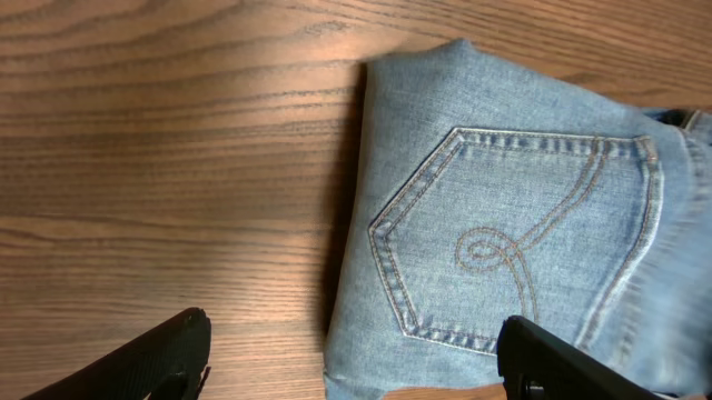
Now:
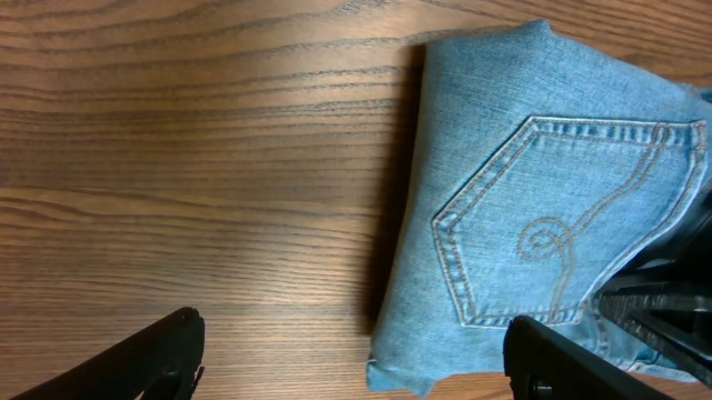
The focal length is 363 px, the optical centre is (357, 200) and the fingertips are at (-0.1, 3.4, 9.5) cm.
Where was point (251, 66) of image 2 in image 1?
[215, 88]
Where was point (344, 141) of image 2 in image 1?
[309, 160]
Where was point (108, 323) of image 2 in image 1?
[68, 351]
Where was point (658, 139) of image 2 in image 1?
[598, 151]
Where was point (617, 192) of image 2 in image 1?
[566, 204]
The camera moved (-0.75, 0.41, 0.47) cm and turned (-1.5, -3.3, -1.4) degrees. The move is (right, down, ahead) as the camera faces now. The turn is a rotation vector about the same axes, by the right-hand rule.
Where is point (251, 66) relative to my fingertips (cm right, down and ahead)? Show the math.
Same point in image 1: (215, 88)
Lens distortion: small
With the camera's turn undone = (215, 88) rotated by (1.5, 3.3, 1.4) degrees = (240, 77)
Shift in x = 240 - 251 = -11 px
Pixels from centre = 240 - 357 = -117 px
Depth = (focal length * move right - pixels from centre * move ahead) / shift = (363 * (-0.75) - (-117) * 0.47) / (-11) = (-272.25 - (-54.99)) / (-11) = -217.26 / (-11) = 19.8 cm
Right of the camera = (x - centre x) * depth / focal length = (251 - 357) * 19.8 / 363 = -5.8 cm
Down from the camera = (y - centre y) * depth / focal length = (66 - 200) * 19.8 / 363 = -7.3 cm
Offset = (right, down, depth) - fingertips = (-5.8, -7.3, 19.8) - (-0.1, 3.4, 9.5) = (-5.7, -10.7, 10.3) cm
Is that point where the fingertips would close? no
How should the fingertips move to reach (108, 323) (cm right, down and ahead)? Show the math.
Same point in image 1: (68, 351)
Lens distortion: small
With the camera's turn undone = (68, 351) rotated by (1.5, 3.3, 1.4) degrees = (100, 327)
Shift in x = 100 - 108 = -8 px, too small to triangulate
Estimated depth: about 22.1 cm
Right of the camera: about -15.4 cm
Down from the camera: about 7.6 cm
Offset = (right, down, depth) - fingertips = (-15.4, 7.6, 22.1) - (-0.1, 3.4, 9.5) = (-15.3, 4.2, 12.6) cm
Is that point where the fingertips would close? no
